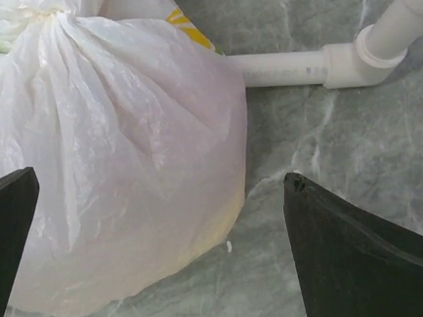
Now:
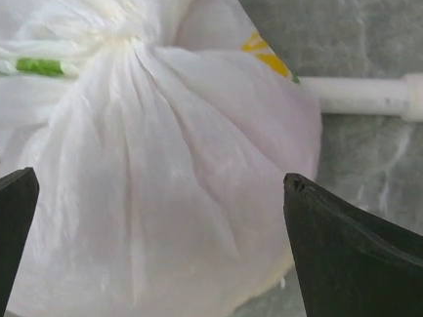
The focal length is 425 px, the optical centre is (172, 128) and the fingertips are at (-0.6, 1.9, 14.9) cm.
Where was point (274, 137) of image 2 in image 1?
[192, 92]
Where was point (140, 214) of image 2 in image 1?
[70, 164]
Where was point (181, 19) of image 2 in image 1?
out of view
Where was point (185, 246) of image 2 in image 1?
[114, 191]
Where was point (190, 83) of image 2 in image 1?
[109, 46]
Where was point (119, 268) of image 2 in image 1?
[54, 214]
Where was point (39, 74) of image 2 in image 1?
out of view
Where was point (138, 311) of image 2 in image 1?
[76, 259]
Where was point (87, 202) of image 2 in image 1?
[21, 155]
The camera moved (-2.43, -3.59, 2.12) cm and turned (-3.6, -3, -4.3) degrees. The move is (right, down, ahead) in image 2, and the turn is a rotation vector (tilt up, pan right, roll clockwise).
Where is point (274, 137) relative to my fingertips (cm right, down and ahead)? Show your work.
In image 1: (192, 92)
Lens distortion: small
Corrected for the turn = (192, 92) rotated by (3.6, 3, 4.3) degrees = (218, 67)
Parallax in y = 67 - 137 = -70 px
Pixels from centre = 67 - 128 = -61 px
Depth = (focal length * move down - pixels from centre * move ahead) / parallax = (425 * (-3.59) - (-61) * 2.12) / (-70) = (-1525.75 - (-129.32)) / (-70) = -1396.43 / (-70) = 19.9 cm
Right of the camera = (x - centre x) * depth / focal length = (274 - 172) * 19.9 / 425 = 4.8 cm
Down from the camera = (y - centre y) * depth / focal length = (137 - 128) * 19.9 / 425 = 0.4 cm
Offset = (right, down, depth) - fingertips = (4.8, 0.4, 19.9) - (-0.6, 1.9, 14.9) = (5.4, -1.5, 5.0) cm
Between the fingers? no
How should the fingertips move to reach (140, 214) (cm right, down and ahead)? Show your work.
In image 1: (70, 164)
Lens distortion: small
Corrected for the turn = (70, 164) rotated by (3.6, 3, 4.3) degrees = (92, 130)
Parallax in y = 130 - 214 = -84 px
Pixels from centre = 130 - 128 = 2 px
Depth = (focal length * move down - pixels from centre * move ahead) / parallax = (425 * (-3.59) - 2 * 2.12) / (-84) = (-1525.75 - 4.24) / (-84) = -1529.99 / (-84) = 18.2 cm
Right of the camera = (x - centre x) * depth / focal length = (140 - 172) * 18.2 / 425 = -1.4 cm
Down from the camera = (y - centre y) * depth / focal length = (214 - 128) * 18.2 / 425 = 3.7 cm
Offset = (right, down, depth) - fingertips = (-1.4, 3.7, 18.2) - (-0.6, 1.9, 14.9) = (-0.8, 1.8, 3.3) cm
Between the fingers? no
